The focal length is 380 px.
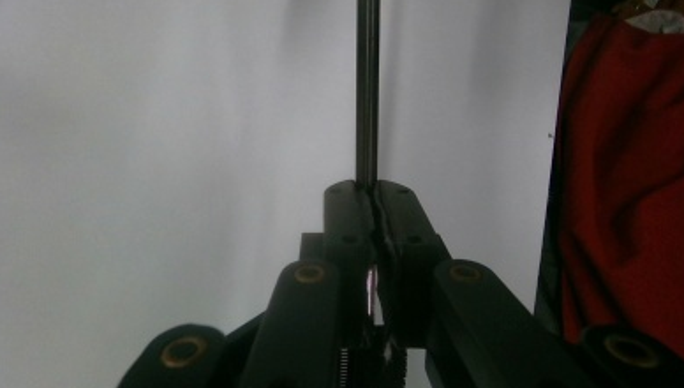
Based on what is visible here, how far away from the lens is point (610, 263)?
0.674 feet

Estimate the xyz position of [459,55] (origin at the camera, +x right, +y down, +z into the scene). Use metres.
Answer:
(0.058, -0.069, 0.191)

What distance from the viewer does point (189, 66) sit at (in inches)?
6.82

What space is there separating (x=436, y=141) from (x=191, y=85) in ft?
0.382

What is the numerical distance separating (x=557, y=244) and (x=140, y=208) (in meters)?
0.224

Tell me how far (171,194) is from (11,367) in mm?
89

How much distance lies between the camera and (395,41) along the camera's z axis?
18.8cm

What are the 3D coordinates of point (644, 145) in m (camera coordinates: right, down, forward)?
(0.178, -0.029, 0.230)

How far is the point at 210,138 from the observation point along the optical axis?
16.9cm

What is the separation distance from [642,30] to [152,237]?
0.373 metres

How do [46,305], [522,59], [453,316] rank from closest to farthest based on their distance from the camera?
[453,316] → [46,305] → [522,59]

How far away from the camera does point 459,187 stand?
17.9cm

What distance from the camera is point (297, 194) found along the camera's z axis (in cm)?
16.9

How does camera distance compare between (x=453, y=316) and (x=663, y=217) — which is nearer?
(x=453, y=316)

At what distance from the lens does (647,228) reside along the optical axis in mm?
209

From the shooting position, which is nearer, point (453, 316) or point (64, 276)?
point (453, 316)

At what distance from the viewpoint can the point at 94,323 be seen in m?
0.151

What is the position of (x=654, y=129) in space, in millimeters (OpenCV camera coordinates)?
(185, -38, 230)

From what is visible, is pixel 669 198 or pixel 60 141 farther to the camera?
pixel 669 198

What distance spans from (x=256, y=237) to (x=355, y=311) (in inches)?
3.73

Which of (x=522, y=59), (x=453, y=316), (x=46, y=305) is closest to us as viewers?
(x=453, y=316)

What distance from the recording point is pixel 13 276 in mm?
150

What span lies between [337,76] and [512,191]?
0.322ft
